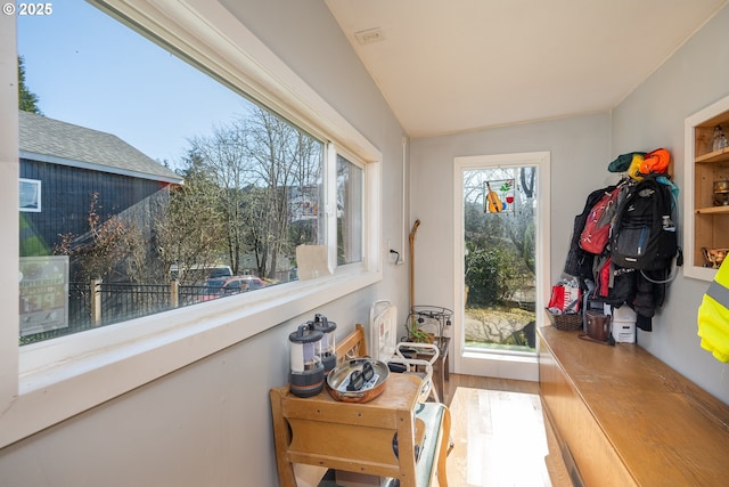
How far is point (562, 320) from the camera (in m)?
2.68
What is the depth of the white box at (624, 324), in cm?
235.5
